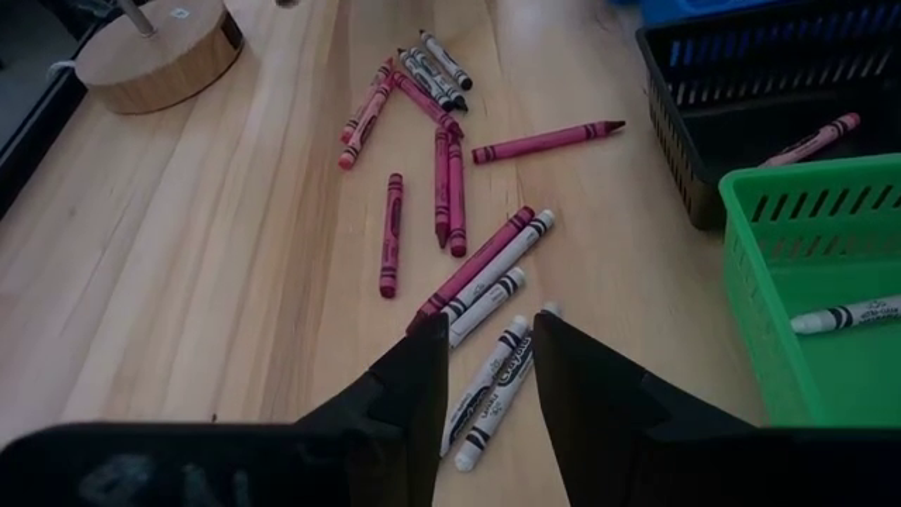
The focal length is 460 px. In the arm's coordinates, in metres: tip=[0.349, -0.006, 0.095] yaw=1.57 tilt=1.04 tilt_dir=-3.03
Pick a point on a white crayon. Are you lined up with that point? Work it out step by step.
White crayon: at (492, 390)
Where the gripper would land if lowered straight down: (526, 451)
Error right in the image ≈ -0.012 m
Error up in the image ≈ 0.025 m
Image right, in the arm's axes = (cos(yaw), sin(yaw)) = (cos(1.57), sin(1.57)) = (0.001, 1.000)
Image up, in the arm's axes = (-sin(yaw), cos(yaw)) = (-1.000, 0.001)
Move = error right × image right + error up × image up = -0.012 × (0.001, 1.000) + 0.025 × (-1.000, 0.001) = (-0.025, -0.012) m
Goal = tip + move = (0.349, -0.006) + (-0.025, -0.012) = (0.324, -0.018) m
Length of the move = √((-0.025)² + (-0.012)²) = 0.028 m
Lined up (within 0.02 m)? 0.028 ≥ 0.02, so no
